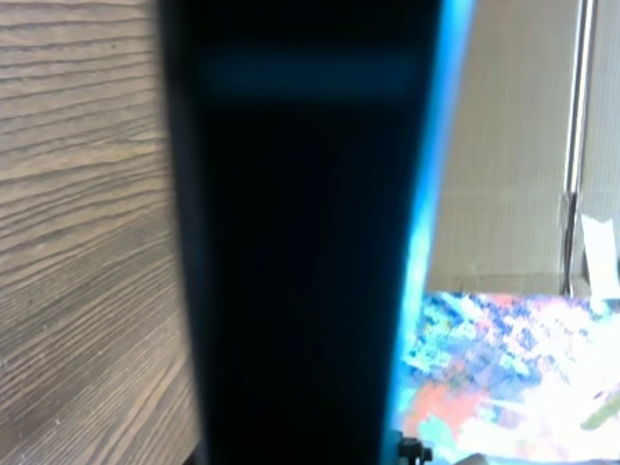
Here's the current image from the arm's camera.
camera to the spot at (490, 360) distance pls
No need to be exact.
104 centimetres
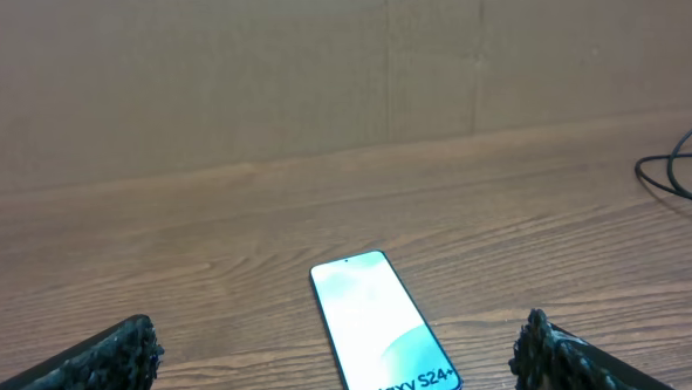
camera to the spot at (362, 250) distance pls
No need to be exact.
39 centimetres
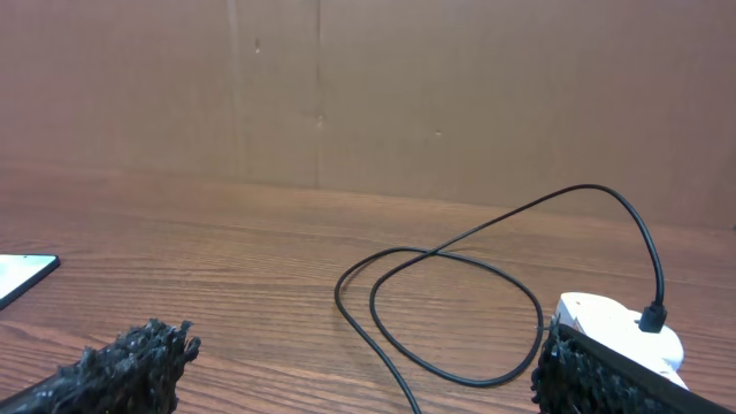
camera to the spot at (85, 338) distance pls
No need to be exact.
33 centimetres
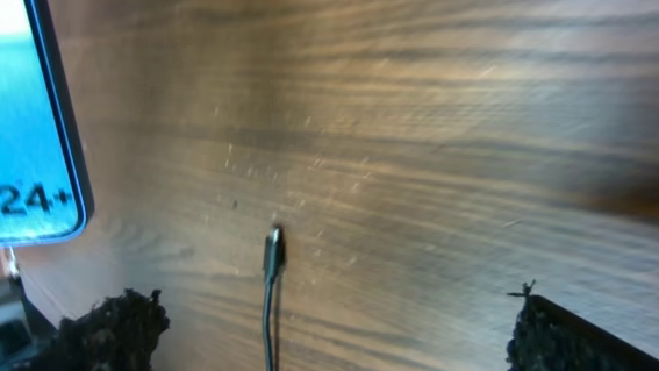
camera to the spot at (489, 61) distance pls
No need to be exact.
12 centimetres
